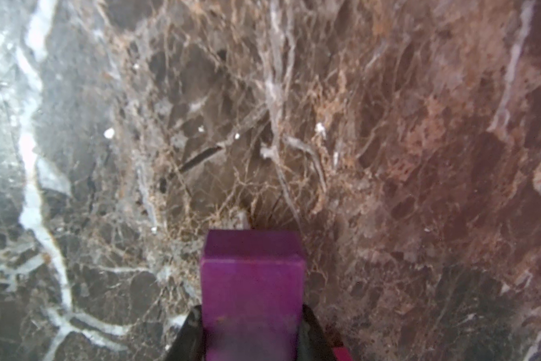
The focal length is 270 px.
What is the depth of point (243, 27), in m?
0.083
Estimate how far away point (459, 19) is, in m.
0.091
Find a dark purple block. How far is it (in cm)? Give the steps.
Location: (254, 263)
Endpoints: (202, 313), (301, 313)
Apparent span = 301 - 202 = 99 px
True span ~ 2.9 cm
Depth = focal length * true span / apparent span = 270 * 2.9 / 99 = 7.9 cm
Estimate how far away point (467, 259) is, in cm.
12.6
